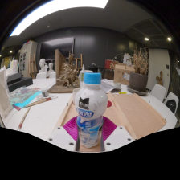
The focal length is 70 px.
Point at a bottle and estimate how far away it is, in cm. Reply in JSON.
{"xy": [92, 108], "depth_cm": 9.0}
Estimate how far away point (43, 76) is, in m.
1.622
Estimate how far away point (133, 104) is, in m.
0.417
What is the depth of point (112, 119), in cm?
29.0
